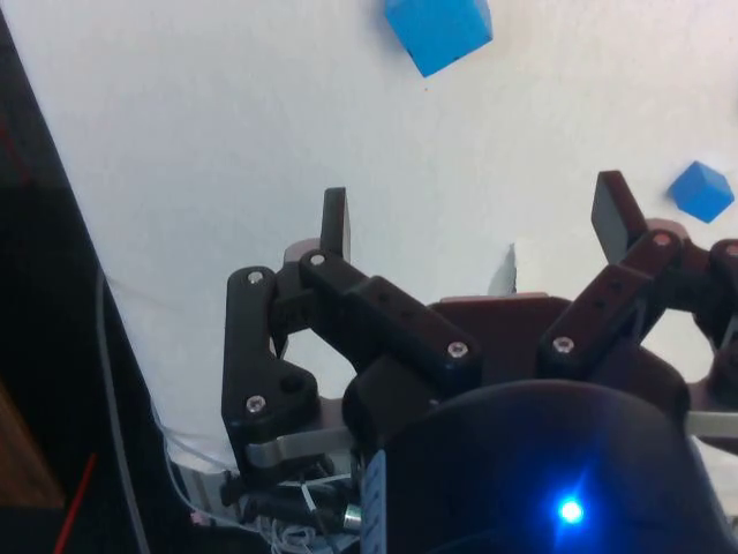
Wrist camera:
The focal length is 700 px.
> camera to the small blue cube at (699, 192) distance pls
Give it in m.
0.519 m.
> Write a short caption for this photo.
Open robot gripper above a white work surface
> How much distance separates the camera from the big blue cube at (437, 32), in m?
0.429 m.
> Tell me the distance from the camera to the point at (543, 184). Give it in m.
0.556 m.
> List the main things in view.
Black robotic gripper, blue blocks, white surface, cables
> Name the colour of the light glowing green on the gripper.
It's glowing blue, not green.
